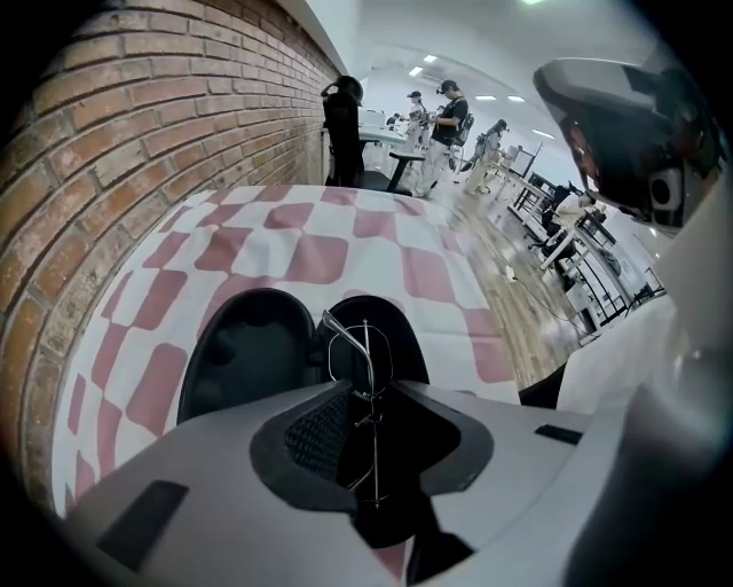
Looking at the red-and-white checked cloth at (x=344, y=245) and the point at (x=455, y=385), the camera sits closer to the point at (x=455, y=385).
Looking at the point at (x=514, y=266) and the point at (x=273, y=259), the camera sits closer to the point at (x=273, y=259).
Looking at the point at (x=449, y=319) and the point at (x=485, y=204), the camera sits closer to the point at (x=449, y=319).
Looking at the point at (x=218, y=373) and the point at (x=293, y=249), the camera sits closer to the point at (x=218, y=373).
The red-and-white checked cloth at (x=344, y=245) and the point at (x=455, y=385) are 19.5 centimetres apart.
